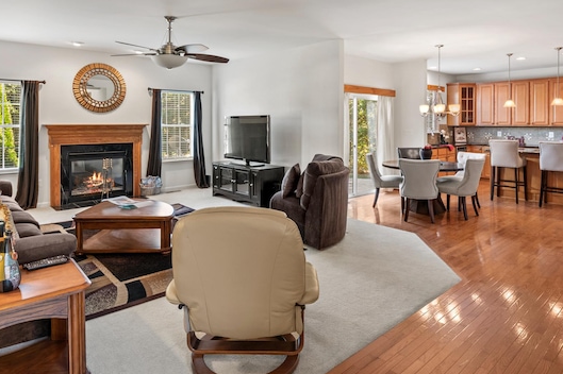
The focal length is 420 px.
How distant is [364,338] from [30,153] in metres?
6.23

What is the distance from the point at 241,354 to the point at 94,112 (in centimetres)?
633

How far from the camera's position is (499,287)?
3491 mm

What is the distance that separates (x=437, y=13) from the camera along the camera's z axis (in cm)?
476

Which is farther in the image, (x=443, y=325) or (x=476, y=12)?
(x=476, y=12)

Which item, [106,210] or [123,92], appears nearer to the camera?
[106,210]

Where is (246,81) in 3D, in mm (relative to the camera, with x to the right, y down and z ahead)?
(-679, -2062, 8057)

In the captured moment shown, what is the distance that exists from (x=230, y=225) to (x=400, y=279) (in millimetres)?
2200

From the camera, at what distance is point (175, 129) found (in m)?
8.60

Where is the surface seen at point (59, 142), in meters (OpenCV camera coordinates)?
(-3.68, -0.74, 6.98)

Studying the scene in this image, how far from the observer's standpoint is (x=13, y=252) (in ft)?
6.88

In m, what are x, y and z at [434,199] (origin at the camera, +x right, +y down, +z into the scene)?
(2.26, 0.18, 6.08)

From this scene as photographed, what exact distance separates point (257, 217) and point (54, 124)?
6178 mm

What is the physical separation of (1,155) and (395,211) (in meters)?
6.27

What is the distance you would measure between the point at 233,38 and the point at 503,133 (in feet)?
23.9

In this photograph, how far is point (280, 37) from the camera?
6.14 meters

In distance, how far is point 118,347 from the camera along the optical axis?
263cm

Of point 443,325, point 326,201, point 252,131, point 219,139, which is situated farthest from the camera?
point 219,139

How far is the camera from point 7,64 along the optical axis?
21.3 feet

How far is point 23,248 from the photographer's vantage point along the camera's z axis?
2.51m

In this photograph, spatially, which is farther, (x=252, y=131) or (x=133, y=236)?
(x=252, y=131)

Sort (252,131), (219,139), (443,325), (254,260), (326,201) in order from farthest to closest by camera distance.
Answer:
(219,139)
(252,131)
(326,201)
(443,325)
(254,260)

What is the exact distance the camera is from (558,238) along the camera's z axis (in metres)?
4.96
